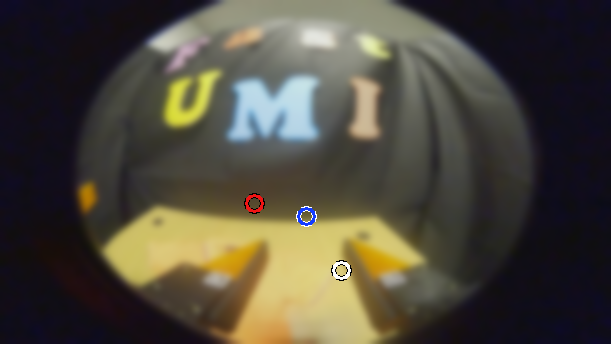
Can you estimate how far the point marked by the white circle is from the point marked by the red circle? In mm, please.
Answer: 426 mm
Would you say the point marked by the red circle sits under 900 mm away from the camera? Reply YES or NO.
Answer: YES
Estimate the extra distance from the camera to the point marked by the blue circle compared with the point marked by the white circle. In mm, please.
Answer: 295 mm
